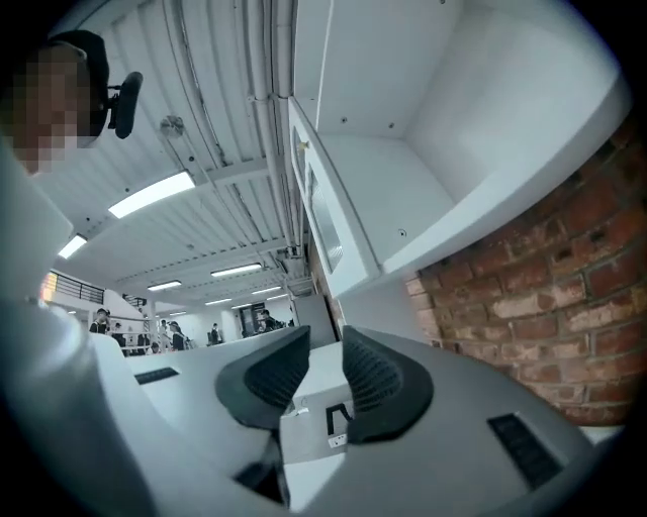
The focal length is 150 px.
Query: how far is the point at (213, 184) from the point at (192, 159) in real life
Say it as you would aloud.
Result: thirty-six centimetres
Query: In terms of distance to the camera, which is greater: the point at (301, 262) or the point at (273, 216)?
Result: the point at (301, 262)
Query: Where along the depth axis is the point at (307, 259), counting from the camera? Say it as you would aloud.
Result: three hundred eighty-two centimetres
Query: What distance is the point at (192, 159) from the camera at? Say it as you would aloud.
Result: one hundred thirteen centimetres
